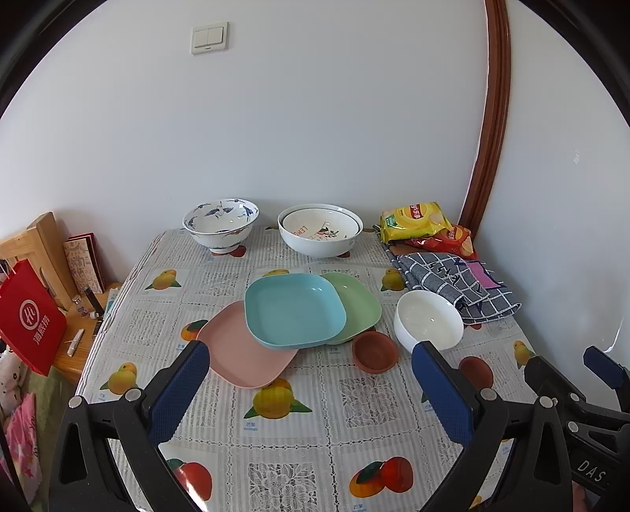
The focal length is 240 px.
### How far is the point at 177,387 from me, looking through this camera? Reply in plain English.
Relative to the camera, the point at 177,387 sits at a depth of 7.4 cm.

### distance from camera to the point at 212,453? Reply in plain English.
The distance between the lens and the point at 212,453 is 22.0 cm.

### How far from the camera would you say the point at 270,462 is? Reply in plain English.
The estimated depth of the point at 270,462 from the camera is 22.2 cm.

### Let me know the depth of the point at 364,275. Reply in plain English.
The depth of the point at 364,275 is 50.8 cm.

